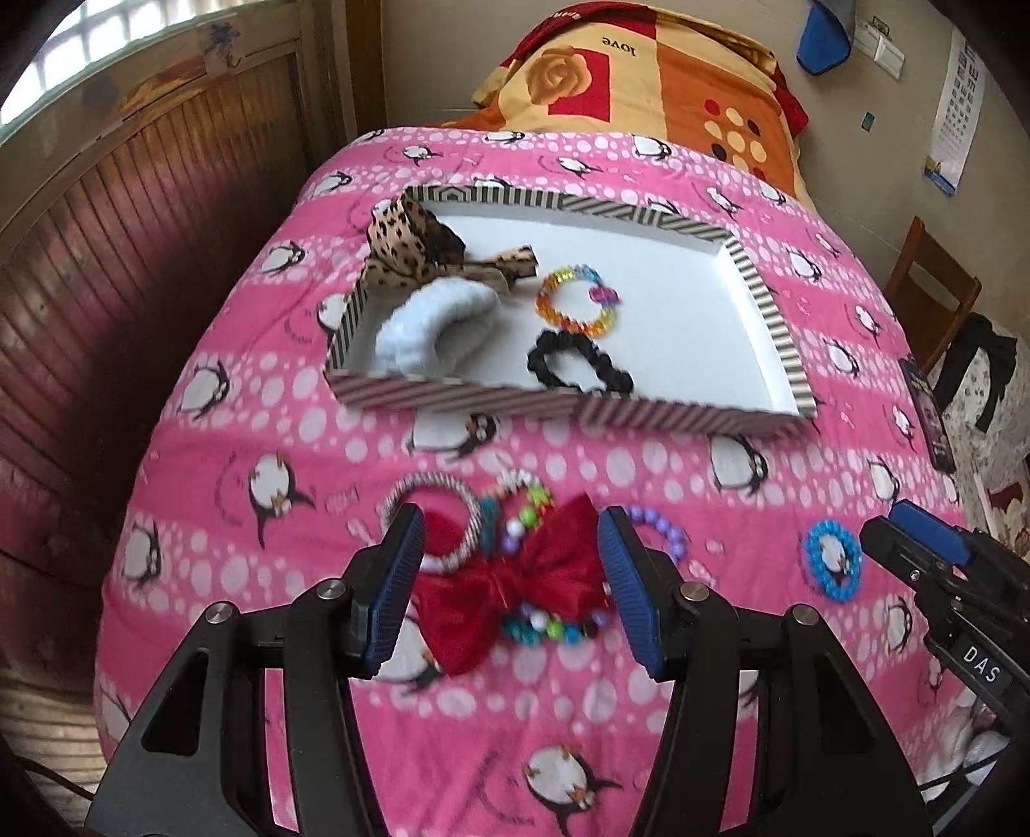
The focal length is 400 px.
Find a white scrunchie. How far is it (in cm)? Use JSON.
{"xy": [445, 320], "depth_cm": 22.3}
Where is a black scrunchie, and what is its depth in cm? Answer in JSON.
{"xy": [552, 341], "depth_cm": 25.9}
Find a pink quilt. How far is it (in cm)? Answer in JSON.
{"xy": [545, 739], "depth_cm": 15.1}
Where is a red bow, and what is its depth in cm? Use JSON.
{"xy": [555, 573], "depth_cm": 17.3}
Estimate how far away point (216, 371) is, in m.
0.24
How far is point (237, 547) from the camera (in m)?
0.18
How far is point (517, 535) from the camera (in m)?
0.20
